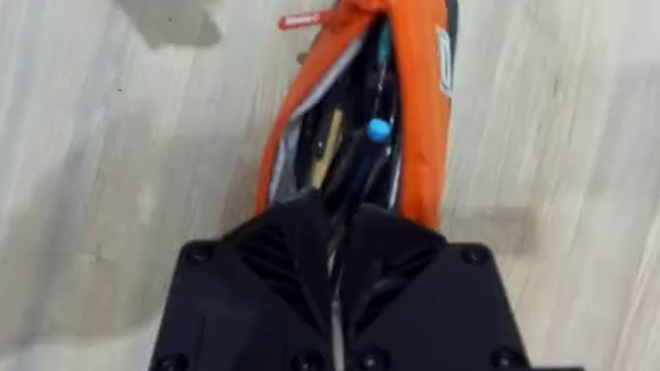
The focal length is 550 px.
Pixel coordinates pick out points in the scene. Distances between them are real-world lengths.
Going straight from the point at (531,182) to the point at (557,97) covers 58 mm.
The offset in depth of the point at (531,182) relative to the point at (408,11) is 93 mm.
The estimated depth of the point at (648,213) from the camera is 354 mm.
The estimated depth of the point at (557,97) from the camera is 355 mm.
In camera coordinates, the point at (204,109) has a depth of 366 mm.
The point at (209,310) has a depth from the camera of 137 mm.
